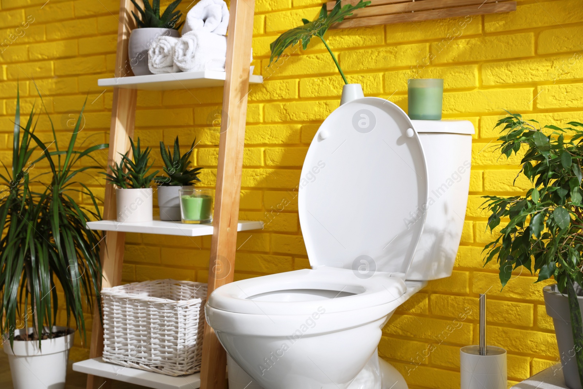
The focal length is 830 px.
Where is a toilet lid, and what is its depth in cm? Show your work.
Position in the image: (364, 190)
Edge pixels: (357, 274), (371, 97)
Span in the image = sqrt((371 - 357)^2 + (274 - 97)^2) = 178 px
Actual span ≈ 45.1 cm
Distance from the camera = focal length * actual span / span in the image = 830 * 45.1 / 178 = 210.3 cm
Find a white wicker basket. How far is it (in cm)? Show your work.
Position in the image: (155, 326)
Edge pixels: (104, 322), (203, 328)
Span in the image = sqrt((203 - 104)^2 + (328 - 322)^2) = 99 px
Actual span ≈ 27.1 cm
Distance from the camera = focal length * actual span / span in the image = 830 * 27.1 / 99 = 227.2 cm
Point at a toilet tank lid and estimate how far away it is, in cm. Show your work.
Position in the image: (444, 126)
Edge pixels: (413, 125), (473, 128)
Span in the image = sqrt((473 - 413)^2 + (128 - 125)^2) = 60 px
Actual span ≈ 15.2 cm
Distance from the camera = focal length * actual span / span in the image = 830 * 15.2 / 60 = 210.3 cm
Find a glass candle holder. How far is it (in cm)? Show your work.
Position in the image: (425, 98)
Edge pixels: (424, 119), (426, 78)
Span in the image = sqrt((426 - 424)^2 + (119 - 78)^2) = 41 px
Actual span ≈ 10.6 cm
Distance from the camera = focal length * actual span / span in the image = 830 * 10.6 / 41 = 214.6 cm
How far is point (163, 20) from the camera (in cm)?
237.8
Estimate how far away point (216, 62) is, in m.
2.29
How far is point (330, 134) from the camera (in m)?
2.16
